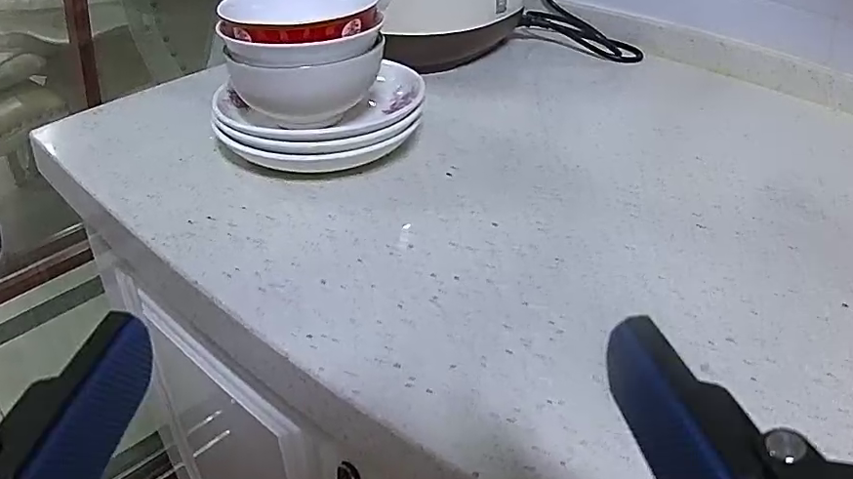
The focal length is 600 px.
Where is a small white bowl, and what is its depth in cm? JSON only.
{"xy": [304, 93], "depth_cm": 35.1}
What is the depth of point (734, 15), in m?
0.566
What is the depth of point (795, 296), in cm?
26.7
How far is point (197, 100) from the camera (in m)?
0.502
